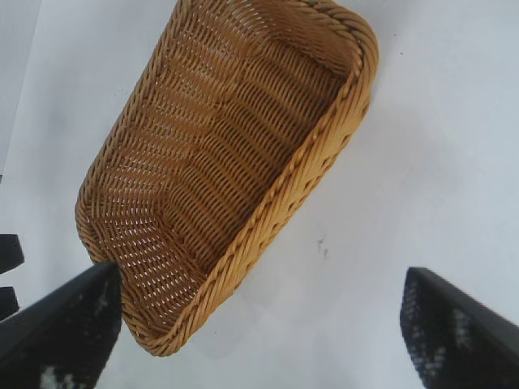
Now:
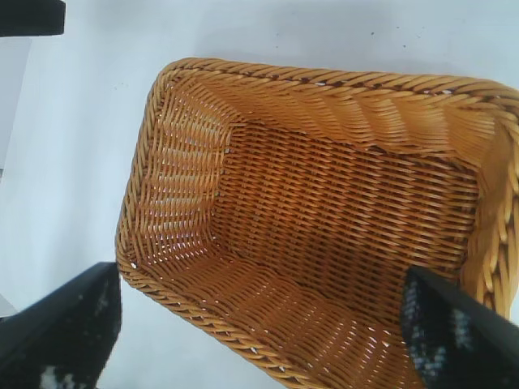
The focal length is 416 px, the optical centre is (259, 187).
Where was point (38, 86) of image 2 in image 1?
[38, 92]
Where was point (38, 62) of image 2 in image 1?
[38, 69]
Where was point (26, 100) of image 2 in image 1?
[26, 105]
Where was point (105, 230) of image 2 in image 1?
hidden
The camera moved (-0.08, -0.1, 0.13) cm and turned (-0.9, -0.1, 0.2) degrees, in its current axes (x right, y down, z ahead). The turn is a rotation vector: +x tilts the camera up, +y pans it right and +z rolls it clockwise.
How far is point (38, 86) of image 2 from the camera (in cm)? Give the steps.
In image 1: (38, 92)
Lens distortion: small
Corrected for the turn = (38, 92) rotated by (0.9, 0.1, -0.2) degrees = (38, 86)
Parallax in x = 38 - 38 = 0 px, too small to triangulate
Depth by eye: about 59.8 cm
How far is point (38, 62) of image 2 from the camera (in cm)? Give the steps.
In image 1: (38, 69)
Lens distortion: small
Corrected for the turn = (38, 69) rotated by (0.9, 0.1, -0.2) degrees = (37, 63)
Parallax in x = 37 - 38 = -1 px, too small to triangulate
Depth by eye: about 60.1 cm
